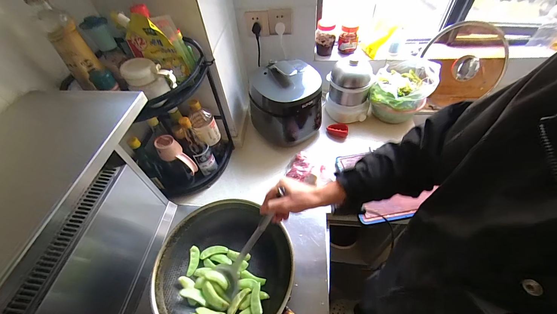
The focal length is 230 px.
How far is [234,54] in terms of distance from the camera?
0.894 metres

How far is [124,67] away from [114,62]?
6.0 centimetres

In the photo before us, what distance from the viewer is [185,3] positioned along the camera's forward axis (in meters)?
0.595

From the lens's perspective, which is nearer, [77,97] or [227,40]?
[77,97]

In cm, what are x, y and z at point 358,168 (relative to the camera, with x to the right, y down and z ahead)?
(15.6, 2.2, 45.6)

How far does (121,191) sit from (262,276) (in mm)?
530

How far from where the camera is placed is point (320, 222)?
0.735 metres

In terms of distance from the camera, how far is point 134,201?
79.5 cm

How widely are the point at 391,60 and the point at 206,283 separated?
104.5 cm

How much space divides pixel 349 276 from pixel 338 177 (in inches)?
45.64

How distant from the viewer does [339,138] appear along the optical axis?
3.109 ft

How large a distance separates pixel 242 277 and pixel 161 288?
0.626ft

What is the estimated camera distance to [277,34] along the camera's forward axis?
92.9 cm

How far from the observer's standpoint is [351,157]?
84.7 centimetres

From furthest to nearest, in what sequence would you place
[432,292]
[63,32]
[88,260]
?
[88,260] > [63,32] > [432,292]

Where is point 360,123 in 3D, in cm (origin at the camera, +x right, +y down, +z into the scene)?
(35.5, -14.4, 101.6)

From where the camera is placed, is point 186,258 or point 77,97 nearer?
point 77,97

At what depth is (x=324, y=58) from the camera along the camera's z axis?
1.017m

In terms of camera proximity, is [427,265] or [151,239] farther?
[151,239]

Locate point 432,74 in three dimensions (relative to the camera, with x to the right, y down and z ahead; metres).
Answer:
(0.575, -0.307, 0.874)

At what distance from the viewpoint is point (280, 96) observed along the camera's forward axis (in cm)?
77.1

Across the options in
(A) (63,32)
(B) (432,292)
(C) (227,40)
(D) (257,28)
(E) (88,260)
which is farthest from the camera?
(D) (257,28)

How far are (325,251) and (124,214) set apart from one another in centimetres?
66.2
